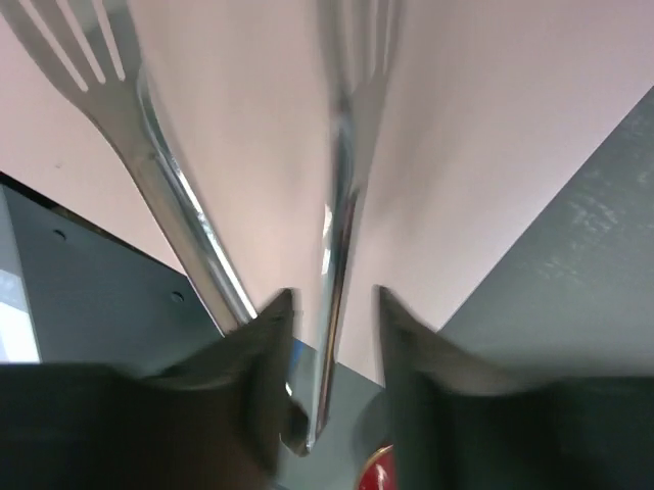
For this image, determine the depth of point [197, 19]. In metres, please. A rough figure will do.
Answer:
0.14
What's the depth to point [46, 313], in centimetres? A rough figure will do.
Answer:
32
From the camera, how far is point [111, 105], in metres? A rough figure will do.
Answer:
0.18
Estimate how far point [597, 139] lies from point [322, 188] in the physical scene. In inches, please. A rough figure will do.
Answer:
4
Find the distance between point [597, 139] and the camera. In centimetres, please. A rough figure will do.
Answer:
13
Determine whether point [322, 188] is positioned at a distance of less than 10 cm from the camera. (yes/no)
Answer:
No.
